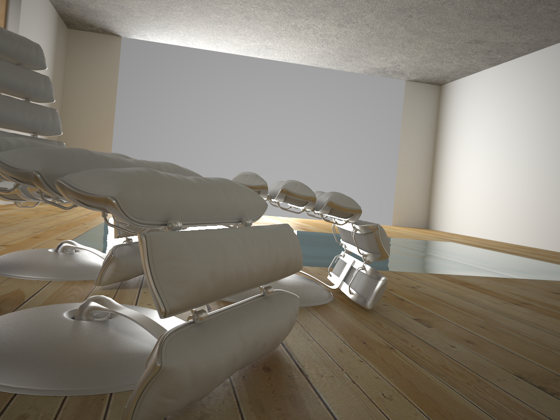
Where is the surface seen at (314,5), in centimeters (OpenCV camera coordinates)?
(38, -207, 528)

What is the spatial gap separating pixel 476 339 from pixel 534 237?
5.10 m

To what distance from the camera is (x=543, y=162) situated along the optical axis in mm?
5812

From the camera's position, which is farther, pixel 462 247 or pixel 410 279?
pixel 462 247

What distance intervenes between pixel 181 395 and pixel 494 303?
1.67m

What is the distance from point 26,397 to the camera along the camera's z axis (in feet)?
2.62

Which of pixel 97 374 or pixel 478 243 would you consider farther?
pixel 478 243

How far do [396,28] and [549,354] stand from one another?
5.07 meters

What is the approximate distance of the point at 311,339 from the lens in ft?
4.15

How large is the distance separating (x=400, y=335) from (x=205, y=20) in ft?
18.1

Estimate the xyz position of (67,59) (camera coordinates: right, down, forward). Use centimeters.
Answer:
(-305, -195, 696)

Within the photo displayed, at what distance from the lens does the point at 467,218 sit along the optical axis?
23.6ft

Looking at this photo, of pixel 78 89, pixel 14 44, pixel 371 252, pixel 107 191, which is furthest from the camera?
pixel 78 89

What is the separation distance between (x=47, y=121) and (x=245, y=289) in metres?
1.61

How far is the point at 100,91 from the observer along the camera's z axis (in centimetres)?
707

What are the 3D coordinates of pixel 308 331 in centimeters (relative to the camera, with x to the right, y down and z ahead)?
(8, 38, 135)

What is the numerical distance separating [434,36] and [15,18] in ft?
15.4

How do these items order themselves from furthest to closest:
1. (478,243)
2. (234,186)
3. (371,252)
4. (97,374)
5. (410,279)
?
1. (478,243)
2. (410,279)
3. (371,252)
4. (234,186)
5. (97,374)

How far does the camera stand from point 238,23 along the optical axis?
239 inches

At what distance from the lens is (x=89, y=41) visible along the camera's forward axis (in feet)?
23.0

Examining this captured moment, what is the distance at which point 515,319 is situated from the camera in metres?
1.74

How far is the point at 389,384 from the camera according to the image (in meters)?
1.01

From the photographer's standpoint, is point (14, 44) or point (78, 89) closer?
point (14, 44)
